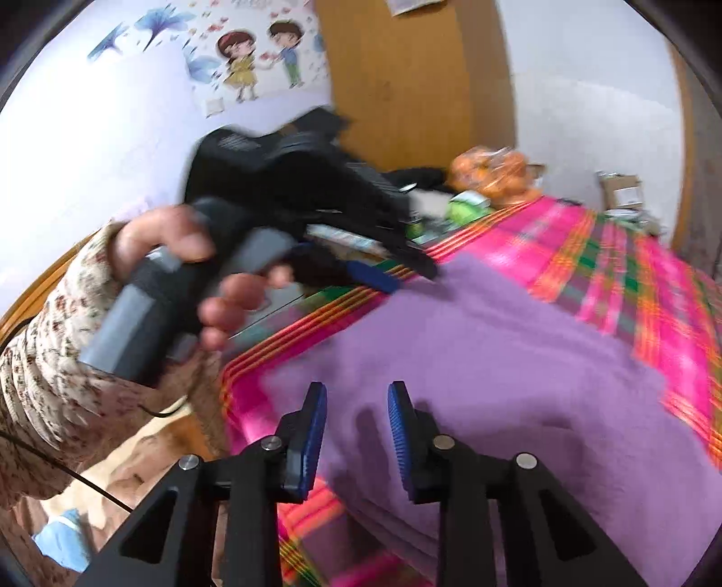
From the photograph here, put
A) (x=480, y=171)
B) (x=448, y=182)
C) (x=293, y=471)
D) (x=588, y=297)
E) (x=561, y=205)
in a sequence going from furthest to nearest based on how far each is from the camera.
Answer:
(x=448, y=182)
(x=480, y=171)
(x=561, y=205)
(x=588, y=297)
(x=293, y=471)

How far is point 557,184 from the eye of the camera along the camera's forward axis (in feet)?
3.402

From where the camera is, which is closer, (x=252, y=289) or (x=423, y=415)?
(x=423, y=415)

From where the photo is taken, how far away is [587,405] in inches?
5.12

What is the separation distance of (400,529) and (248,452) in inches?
3.69

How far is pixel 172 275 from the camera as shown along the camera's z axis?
108 mm

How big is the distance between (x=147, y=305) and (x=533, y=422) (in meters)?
0.217

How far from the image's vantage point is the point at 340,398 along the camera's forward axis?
177mm

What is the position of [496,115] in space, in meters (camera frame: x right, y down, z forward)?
(0.642, -0.939, 0.913)

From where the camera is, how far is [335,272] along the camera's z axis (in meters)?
0.211

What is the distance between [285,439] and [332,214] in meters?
0.120

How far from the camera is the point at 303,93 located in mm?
1104

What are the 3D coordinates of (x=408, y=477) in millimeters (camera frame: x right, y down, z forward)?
(15, 46, 69)

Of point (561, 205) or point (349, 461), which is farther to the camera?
point (561, 205)

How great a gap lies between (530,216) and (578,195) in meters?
1.108

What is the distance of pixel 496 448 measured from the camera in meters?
0.128

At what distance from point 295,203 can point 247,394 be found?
144mm

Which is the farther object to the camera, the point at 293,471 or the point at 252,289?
the point at 252,289

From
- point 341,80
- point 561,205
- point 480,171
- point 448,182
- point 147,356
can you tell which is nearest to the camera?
point 147,356

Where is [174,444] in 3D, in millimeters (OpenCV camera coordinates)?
(-382, 265, 439)

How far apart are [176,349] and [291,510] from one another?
10.9 centimetres

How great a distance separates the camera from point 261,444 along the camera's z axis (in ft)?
0.251

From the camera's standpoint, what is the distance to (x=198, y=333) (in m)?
0.119
